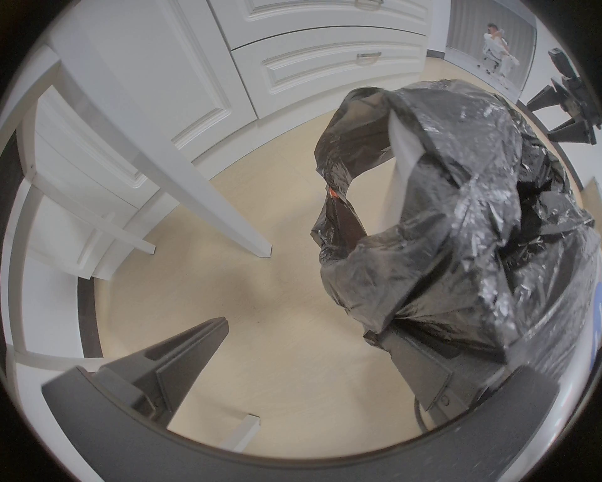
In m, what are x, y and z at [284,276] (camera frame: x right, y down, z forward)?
(-0.029, 0.063, 0.288)

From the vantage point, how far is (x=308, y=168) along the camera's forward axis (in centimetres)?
36.9

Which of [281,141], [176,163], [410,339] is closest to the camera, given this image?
[410,339]

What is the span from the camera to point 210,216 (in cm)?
15.8

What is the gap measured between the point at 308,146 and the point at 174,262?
0.462 meters

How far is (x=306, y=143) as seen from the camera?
402mm

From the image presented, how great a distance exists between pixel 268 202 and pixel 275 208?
25 mm

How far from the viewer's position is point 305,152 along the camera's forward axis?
15.36 inches

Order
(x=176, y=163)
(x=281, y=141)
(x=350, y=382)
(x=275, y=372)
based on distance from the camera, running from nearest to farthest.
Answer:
(x=176, y=163) → (x=350, y=382) → (x=275, y=372) → (x=281, y=141)

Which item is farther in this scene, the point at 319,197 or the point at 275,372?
the point at 319,197

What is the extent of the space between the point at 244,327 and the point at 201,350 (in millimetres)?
236

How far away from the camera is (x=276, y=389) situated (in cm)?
21.7

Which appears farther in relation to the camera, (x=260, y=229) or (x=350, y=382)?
(x=260, y=229)

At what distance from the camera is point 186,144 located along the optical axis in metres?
0.294

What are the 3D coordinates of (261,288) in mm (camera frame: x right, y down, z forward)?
(-72, 85, 288)

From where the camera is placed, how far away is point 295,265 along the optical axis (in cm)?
29.2

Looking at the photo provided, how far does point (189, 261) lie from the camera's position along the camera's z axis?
339 mm

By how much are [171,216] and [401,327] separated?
566 mm

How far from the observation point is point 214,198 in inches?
5.90

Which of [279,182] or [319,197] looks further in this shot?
[279,182]

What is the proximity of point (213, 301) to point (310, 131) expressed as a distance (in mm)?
505

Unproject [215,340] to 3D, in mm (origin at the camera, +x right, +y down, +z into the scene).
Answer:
(-47, 55, 76)

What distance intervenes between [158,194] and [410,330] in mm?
547
